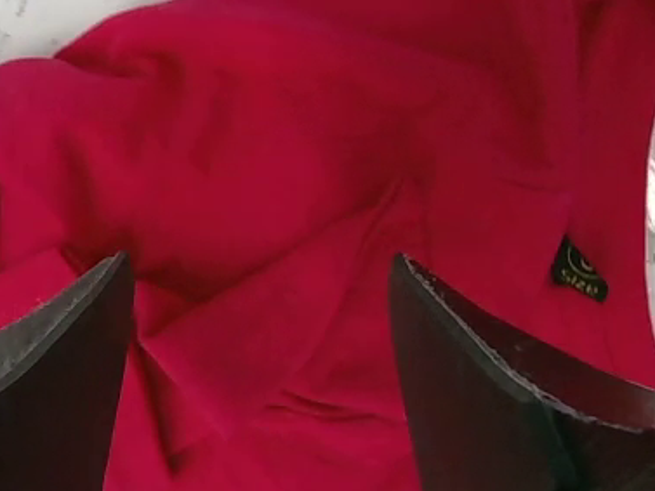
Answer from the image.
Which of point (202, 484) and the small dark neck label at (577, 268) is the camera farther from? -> Point (202, 484).
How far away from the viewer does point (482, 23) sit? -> Approx. 18.4 centimeters.
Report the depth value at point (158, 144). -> Approx. 21.6 centimeters.
